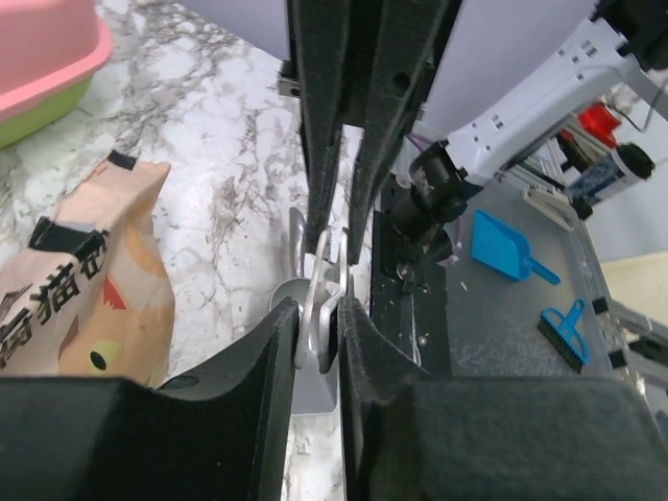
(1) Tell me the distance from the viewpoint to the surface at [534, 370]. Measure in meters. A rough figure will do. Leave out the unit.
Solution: 0.61
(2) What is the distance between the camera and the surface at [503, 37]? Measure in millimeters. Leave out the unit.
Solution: 675
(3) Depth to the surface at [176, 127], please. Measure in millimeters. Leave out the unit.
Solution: 504
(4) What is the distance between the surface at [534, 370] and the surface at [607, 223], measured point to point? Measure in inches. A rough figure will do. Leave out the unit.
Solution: 75
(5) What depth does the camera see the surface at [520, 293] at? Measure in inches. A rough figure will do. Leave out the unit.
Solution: 27
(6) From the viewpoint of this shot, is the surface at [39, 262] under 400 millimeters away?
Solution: Yes
